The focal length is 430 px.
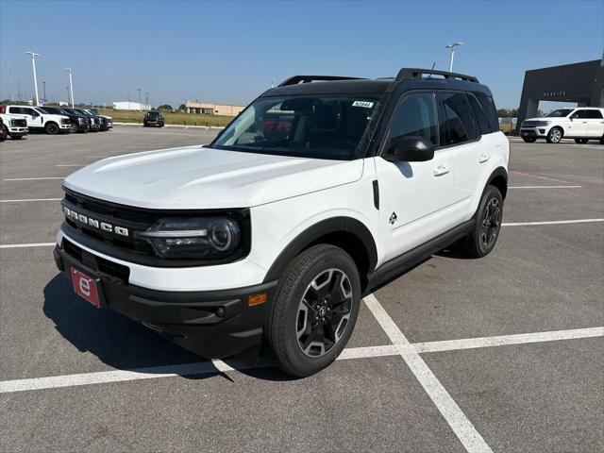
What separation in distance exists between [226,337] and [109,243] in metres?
0.89

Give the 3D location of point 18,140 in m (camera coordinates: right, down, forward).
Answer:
(-14.90, -4.54, 22.77)

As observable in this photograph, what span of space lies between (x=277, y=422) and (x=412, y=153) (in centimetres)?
188

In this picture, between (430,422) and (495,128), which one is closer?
(430,422)

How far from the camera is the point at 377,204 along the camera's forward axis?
117 inches

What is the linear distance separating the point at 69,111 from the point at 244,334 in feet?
114

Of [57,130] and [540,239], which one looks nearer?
[540,239]

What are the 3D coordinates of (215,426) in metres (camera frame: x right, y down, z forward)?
(-0.47, 1.09, 2.37)

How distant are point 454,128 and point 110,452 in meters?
3.73

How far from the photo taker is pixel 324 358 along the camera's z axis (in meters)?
2.81

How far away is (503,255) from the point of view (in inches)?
208

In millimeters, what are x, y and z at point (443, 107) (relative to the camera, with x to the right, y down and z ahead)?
(1291, -1092, 3963)

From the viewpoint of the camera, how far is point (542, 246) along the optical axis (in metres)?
5.66

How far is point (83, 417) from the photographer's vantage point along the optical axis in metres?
2.42

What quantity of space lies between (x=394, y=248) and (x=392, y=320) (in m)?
0.69

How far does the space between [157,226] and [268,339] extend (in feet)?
2.86

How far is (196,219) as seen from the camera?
7.16 ft

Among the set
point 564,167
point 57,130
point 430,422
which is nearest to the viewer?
point 430,422

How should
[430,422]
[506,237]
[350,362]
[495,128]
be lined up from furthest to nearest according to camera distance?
[506,237]
[495,128]
[350,362]
[430,422]

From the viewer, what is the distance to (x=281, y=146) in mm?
3418

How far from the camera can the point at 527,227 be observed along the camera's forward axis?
659cm

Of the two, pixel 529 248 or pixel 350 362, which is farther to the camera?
pixel 529 248

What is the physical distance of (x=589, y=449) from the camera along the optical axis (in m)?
2.22
